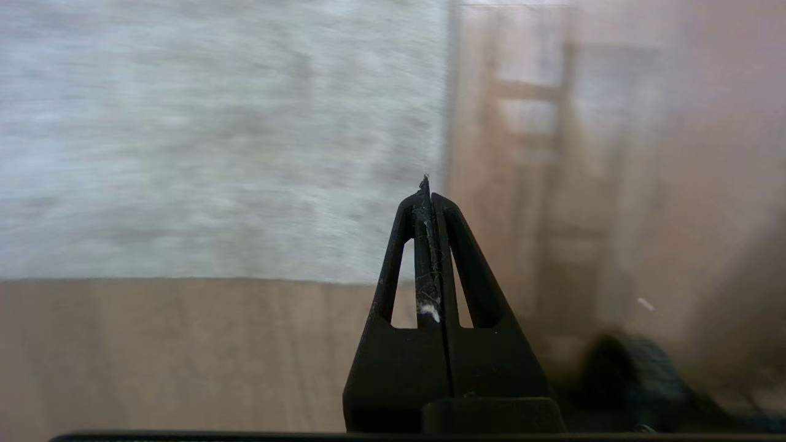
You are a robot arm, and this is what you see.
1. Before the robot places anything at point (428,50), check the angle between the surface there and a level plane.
2 degrees.
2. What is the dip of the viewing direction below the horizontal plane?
71 degrees.
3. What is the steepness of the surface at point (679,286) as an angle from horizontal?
0 degrees.
